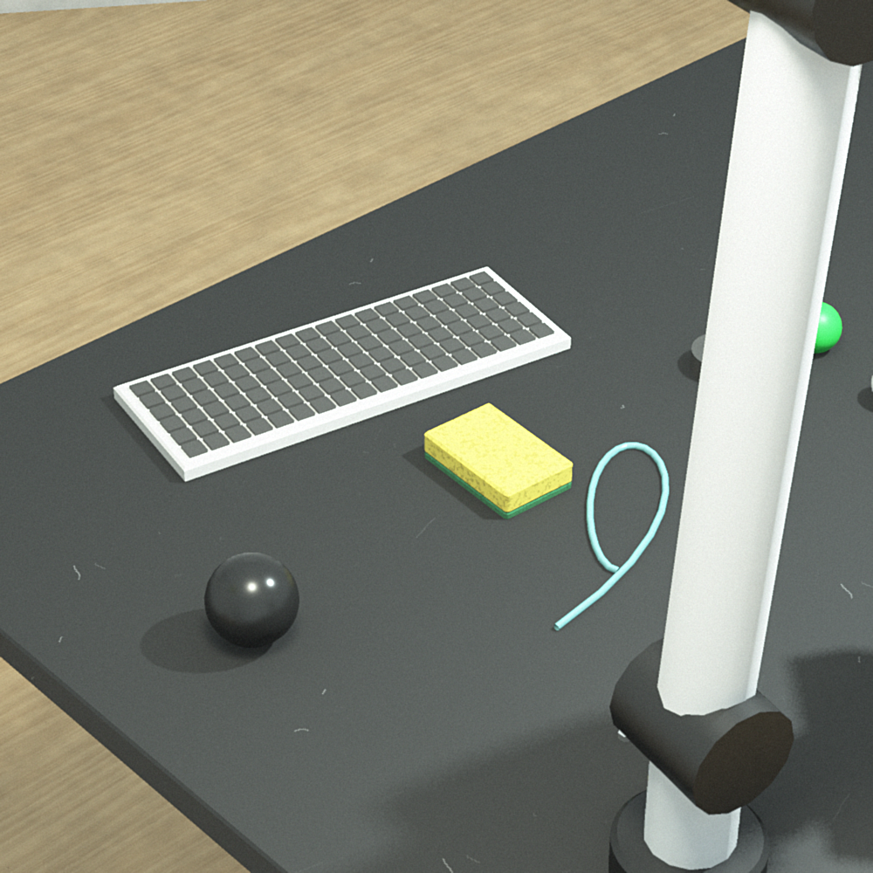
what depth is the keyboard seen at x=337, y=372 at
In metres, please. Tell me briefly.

Looks like 1.86 metres.

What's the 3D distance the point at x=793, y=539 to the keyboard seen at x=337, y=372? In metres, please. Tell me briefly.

About 0.40 metres, straight-line.

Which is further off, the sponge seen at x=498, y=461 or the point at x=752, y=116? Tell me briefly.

the sponge seen at x=498, y=461

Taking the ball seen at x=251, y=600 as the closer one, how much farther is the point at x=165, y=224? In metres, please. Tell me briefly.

By about 2.17 metres.

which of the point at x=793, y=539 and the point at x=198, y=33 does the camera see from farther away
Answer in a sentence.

The point at x=198, y=33 lies farther out.

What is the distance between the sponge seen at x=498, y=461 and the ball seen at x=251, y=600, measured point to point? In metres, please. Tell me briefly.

About 0.27 metres, straight-line.

